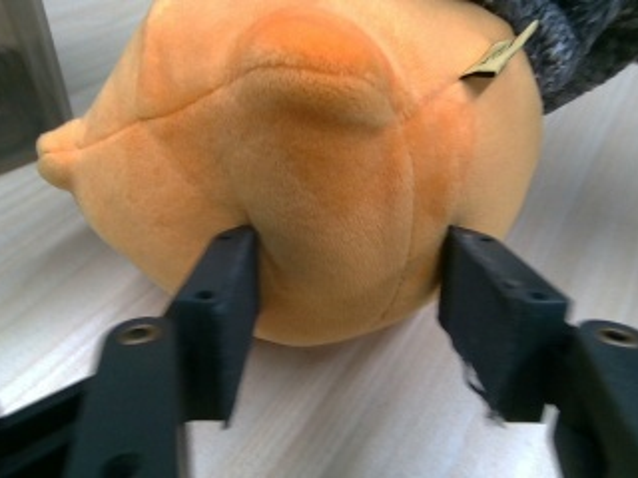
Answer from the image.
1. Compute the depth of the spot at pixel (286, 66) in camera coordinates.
7.9 centimetres from the camera.
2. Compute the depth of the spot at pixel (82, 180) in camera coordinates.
12.6 centimetres from the camera.
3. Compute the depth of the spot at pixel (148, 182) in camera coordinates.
10.4 centimetres from the camera.
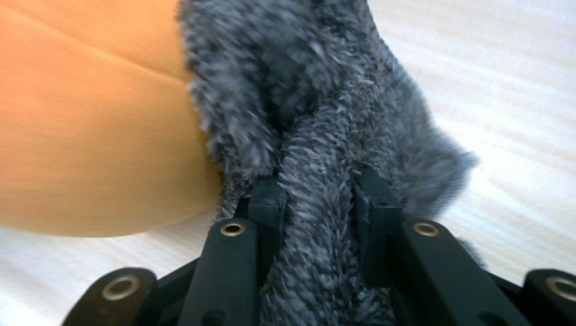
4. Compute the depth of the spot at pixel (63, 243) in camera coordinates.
14.2 centimetres from the camera.
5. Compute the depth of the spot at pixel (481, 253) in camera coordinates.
13.2 centimetres from the camera.
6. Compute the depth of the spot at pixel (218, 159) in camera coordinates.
9.0 centimetres from the camera.
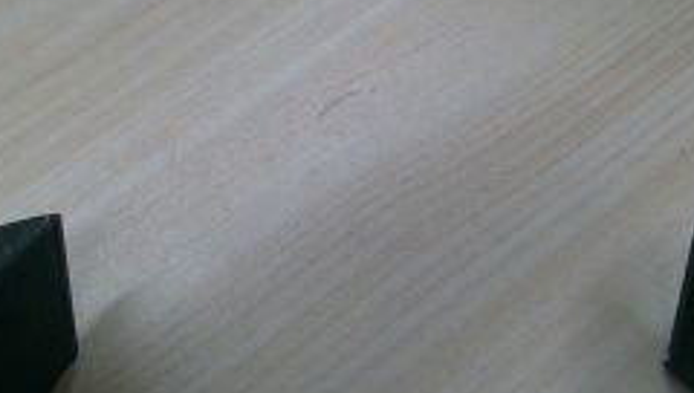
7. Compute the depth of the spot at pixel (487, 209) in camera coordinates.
11.1 centimetres from the camera.
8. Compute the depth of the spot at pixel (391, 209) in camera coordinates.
11.1 centimetres from the camera.
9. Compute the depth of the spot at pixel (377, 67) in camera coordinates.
12.4 centimetres from the camera.
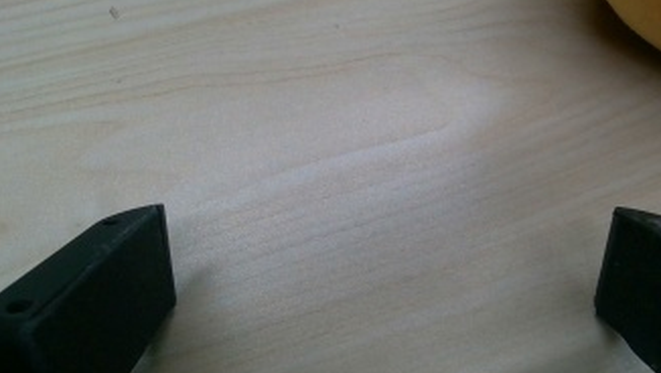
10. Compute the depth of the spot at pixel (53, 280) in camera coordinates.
6.3 centimetres from the camera.
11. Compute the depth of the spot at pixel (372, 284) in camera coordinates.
10.0 centimetres from the camera.
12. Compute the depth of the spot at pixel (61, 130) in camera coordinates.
12.4 centimetres from the camera.
